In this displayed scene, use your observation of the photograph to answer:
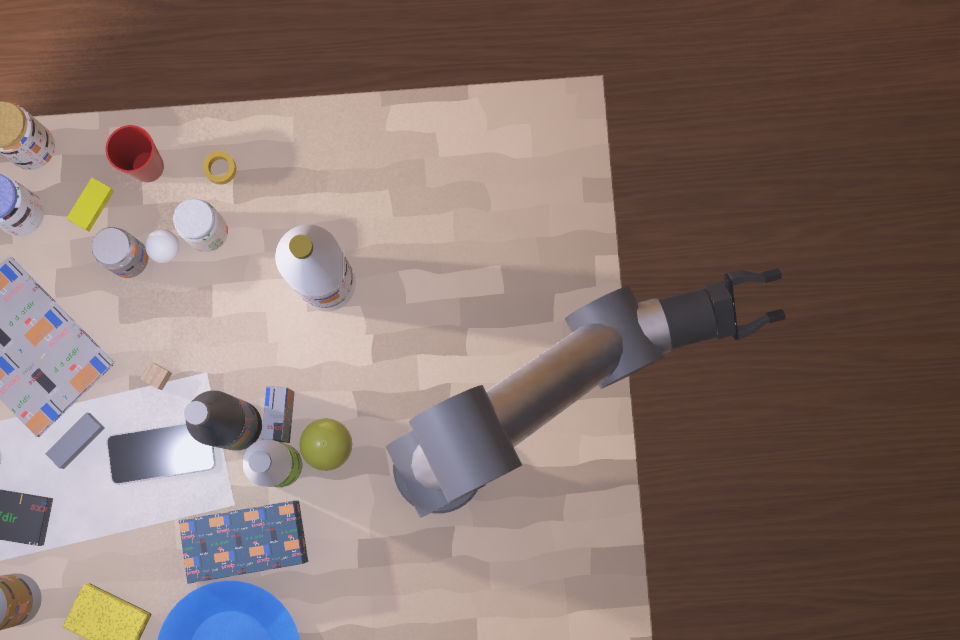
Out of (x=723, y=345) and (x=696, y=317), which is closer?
(x=696, y=317)

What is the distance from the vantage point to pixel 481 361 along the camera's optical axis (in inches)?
82.34

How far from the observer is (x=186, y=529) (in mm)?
1995

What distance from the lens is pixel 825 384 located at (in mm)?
2848

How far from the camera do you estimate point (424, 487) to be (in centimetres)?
188.0

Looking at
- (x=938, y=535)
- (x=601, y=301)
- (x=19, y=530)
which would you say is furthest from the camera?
(x=938, y=535)

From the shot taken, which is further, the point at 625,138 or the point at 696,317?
the point at 625,138

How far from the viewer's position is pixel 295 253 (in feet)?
5.898

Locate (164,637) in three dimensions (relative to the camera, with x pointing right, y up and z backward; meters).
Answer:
(-0.461, -0.464, -2.021)

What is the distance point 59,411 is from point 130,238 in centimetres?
28.4

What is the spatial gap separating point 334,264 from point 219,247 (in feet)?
1.035

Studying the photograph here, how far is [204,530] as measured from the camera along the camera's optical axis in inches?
78.53

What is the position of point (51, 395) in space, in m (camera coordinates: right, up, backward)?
(-0.641, -0.113, -2.071)

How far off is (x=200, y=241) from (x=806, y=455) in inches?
55.09

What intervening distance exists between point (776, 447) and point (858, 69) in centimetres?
82.3

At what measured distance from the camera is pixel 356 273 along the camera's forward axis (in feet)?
6.921

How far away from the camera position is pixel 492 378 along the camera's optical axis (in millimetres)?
2088

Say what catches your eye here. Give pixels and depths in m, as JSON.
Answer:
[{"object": "bottle", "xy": [272, 463], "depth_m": 1.899}]
